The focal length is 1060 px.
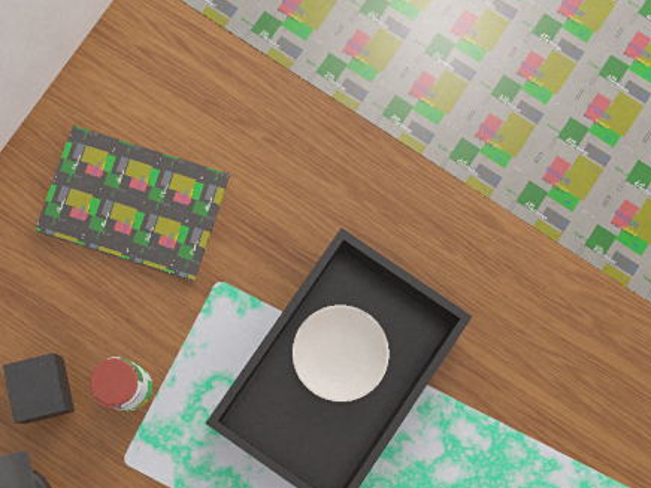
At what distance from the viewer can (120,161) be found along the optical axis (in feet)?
4.634

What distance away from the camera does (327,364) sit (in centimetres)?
138.2

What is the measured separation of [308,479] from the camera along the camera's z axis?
1.357 metres

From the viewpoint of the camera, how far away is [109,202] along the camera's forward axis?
1.402 metres

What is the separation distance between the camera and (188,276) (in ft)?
4.556

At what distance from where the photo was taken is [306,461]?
136.1 centimetres

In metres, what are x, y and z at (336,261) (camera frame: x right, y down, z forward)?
(0.015, 0.024, 1.411)

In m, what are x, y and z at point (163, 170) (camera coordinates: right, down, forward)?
(-0.218, -0.098, 1.413)

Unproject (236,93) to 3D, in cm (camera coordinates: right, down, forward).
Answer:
(-12.2, -20.7, 145.1)

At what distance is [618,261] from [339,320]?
0.937 meters

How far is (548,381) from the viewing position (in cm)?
140.0

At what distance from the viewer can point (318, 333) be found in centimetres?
138.7

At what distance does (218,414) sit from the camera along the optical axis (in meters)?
1.296
